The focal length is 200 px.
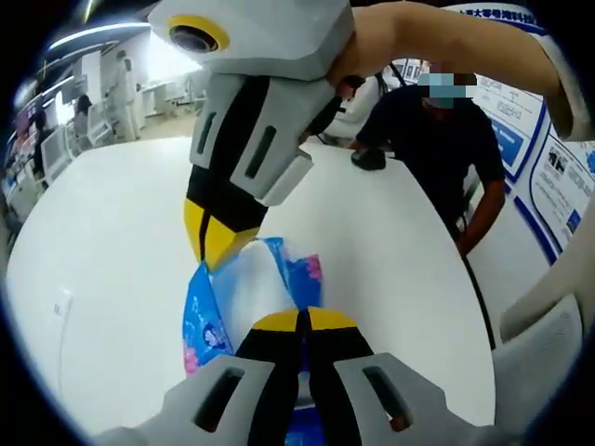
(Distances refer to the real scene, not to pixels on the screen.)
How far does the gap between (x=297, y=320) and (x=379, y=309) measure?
12.2 cm

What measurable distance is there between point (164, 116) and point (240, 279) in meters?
4.639

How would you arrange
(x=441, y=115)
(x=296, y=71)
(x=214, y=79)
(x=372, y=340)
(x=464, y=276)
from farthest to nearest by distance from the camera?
(x=441, y=115), (x=464, y=276), (x=372, y=340), (x=214, y=79), (x=296, y=71)

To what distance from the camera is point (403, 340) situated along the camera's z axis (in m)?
0.151

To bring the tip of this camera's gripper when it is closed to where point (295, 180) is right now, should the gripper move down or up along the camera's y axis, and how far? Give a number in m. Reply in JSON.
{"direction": "up", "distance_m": 0.069}

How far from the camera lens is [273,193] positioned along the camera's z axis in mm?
88

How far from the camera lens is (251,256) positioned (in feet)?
0.656

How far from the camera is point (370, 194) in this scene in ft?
1.038

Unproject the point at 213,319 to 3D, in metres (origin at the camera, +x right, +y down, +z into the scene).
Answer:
(-0.057, 0.062, 0.103)

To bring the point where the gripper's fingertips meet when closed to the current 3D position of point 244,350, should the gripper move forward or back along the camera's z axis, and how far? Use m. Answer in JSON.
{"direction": "back", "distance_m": 0.062}

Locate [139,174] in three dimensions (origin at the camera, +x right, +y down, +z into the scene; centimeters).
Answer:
(-32.1, -9.2, 27.4)

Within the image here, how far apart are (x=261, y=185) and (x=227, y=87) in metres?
0.063

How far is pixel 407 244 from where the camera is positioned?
0.245 metres

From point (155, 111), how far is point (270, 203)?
4.718m

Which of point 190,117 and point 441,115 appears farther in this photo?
point 190,117

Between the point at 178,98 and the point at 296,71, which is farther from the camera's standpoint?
the point at 178,98

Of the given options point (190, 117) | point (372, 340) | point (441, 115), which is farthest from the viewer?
point (190, 117)

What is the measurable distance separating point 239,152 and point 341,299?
0.158 m

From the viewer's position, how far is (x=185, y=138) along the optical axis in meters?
0.389

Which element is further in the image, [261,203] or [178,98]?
[178,98]

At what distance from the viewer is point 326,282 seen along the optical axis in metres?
0.191

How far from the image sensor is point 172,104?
9.198ft

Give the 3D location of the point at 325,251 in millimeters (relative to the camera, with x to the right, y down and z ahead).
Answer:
(24, 34, 220)

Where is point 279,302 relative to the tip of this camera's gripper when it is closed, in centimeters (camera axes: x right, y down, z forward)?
(-2.1, 2.4, 4.5)

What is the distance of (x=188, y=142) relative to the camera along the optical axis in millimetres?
375

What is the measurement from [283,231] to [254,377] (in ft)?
0.620

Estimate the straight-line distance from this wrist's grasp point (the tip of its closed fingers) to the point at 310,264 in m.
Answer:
0.050
